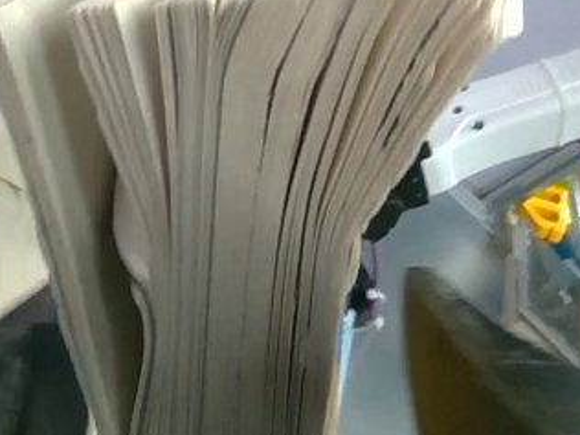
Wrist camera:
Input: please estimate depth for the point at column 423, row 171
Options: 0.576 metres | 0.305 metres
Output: 0.576 metres
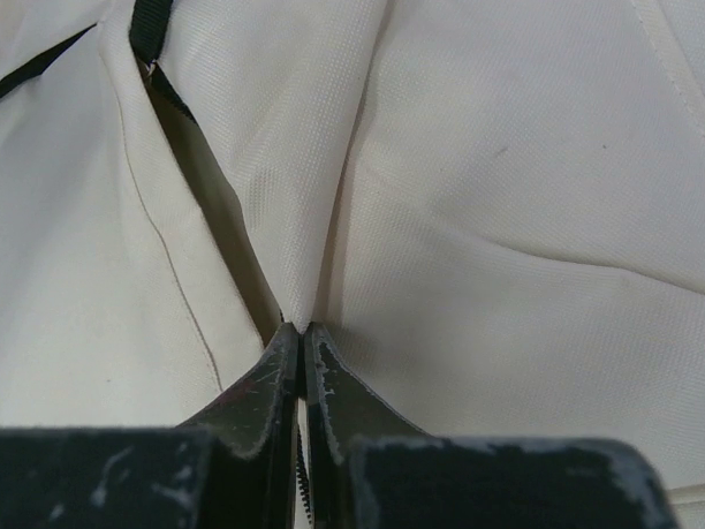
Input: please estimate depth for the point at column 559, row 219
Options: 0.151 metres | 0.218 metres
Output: 0.151 metres
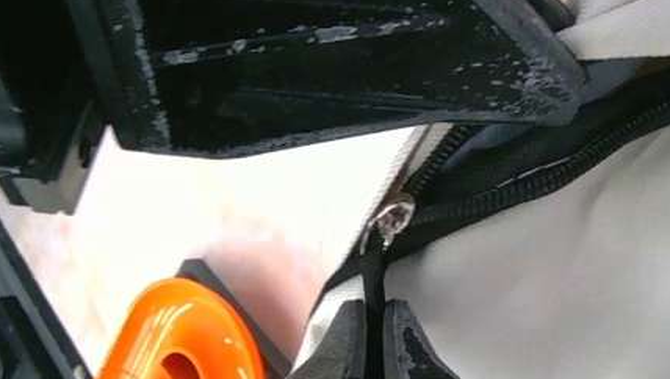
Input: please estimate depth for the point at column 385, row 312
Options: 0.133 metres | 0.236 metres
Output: 0.133 metres
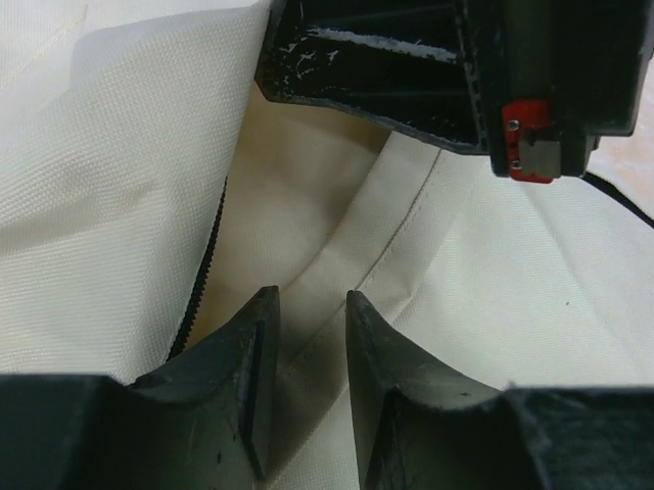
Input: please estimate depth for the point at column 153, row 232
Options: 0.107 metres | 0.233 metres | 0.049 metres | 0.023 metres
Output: 0.107 metres
